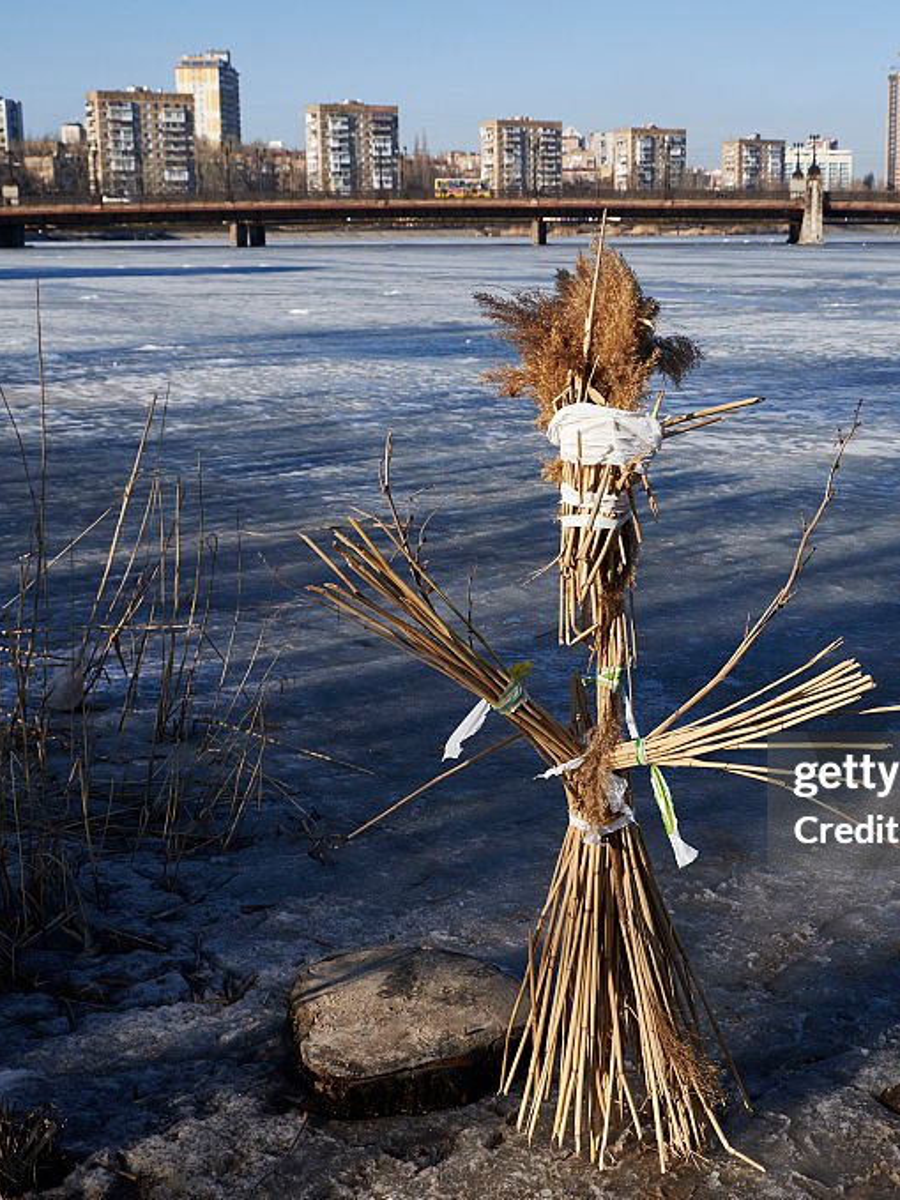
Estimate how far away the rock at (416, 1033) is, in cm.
254.1
